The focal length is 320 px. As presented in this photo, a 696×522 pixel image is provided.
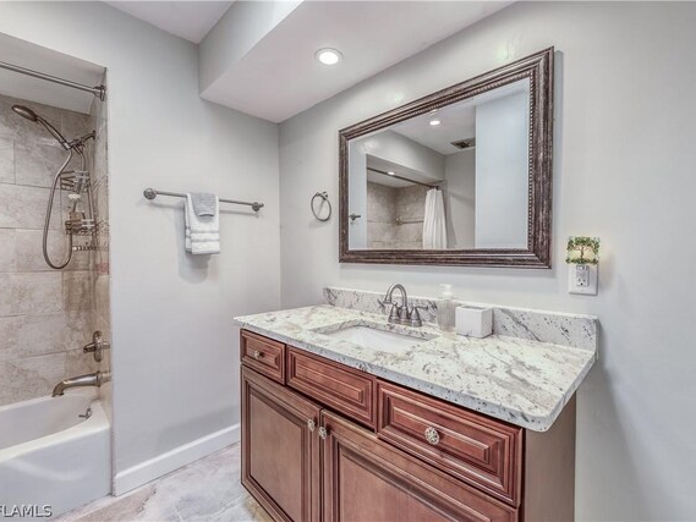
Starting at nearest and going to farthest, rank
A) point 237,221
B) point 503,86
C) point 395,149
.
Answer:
point 503,86 → point 395,149 → point 237,221

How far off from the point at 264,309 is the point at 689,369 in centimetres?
208

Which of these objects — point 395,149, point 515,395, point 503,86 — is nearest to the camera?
point 515,395

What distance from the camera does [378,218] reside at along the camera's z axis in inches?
66.1

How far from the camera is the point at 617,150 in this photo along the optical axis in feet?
3.22

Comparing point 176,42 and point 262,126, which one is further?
point 262,126

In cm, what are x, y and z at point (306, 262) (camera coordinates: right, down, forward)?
(-28, 1, 213)

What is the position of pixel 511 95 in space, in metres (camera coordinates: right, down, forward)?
(0.63, -0.63, 1.19)

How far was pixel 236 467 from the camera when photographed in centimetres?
183

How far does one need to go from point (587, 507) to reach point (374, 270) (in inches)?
48.1

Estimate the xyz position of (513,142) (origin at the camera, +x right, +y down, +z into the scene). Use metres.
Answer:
(0.64, -0.45, 1.19)

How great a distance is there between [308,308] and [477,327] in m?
0.98

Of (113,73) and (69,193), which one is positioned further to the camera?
(69,193)

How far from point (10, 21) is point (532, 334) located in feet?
8.15

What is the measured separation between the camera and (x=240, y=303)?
213 cm

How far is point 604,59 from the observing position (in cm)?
100

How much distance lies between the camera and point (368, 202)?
1723 mm

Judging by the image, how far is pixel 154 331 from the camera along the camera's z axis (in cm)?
177

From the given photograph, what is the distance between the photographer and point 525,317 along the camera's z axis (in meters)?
1.15

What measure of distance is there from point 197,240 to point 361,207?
952 mm

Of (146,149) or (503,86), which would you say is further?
(146,149)

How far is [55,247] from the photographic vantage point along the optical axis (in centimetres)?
219

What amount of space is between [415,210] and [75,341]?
8.17ft
